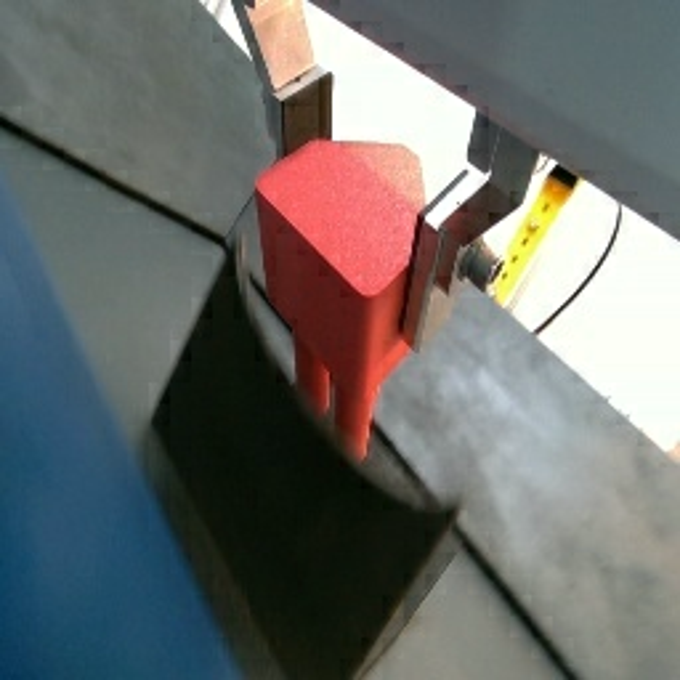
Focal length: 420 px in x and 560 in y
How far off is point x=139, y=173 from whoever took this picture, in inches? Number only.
15.9
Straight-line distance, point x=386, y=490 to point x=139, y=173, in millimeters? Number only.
375
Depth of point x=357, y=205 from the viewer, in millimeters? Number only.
130
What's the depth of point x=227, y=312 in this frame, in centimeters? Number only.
17.4
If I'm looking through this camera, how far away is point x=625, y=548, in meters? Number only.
0.331
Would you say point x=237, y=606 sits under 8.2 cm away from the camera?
no
